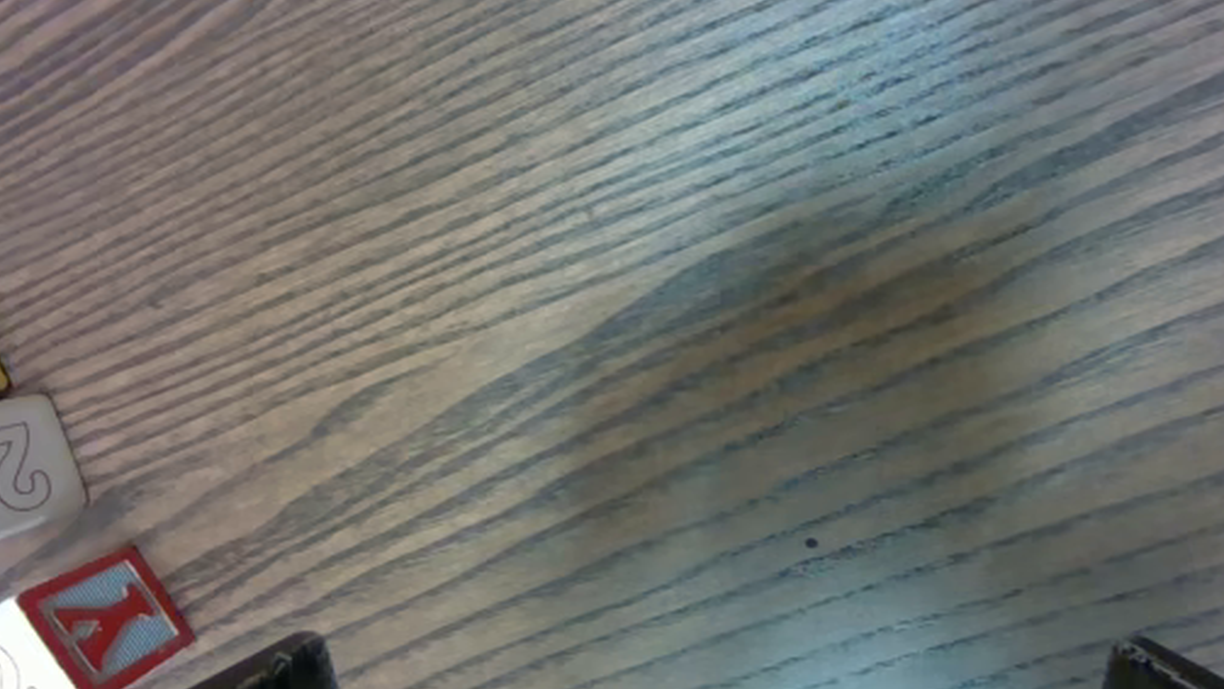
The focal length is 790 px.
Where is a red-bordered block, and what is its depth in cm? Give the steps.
Position in the image: (100, 612)
Endpoints: (73, 570), (142, 674)
Size in the image = √((142 − 73)² + (674 − 570)²) = 125 px
Actual size ≈ 2.9 cm
Depth = focal length × actual size ÷ size in the image = 790 × 2.9 ÷ 125 = 18.3 cm
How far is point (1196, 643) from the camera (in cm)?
15.7
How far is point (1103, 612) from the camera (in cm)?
15.9
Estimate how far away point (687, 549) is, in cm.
17.1
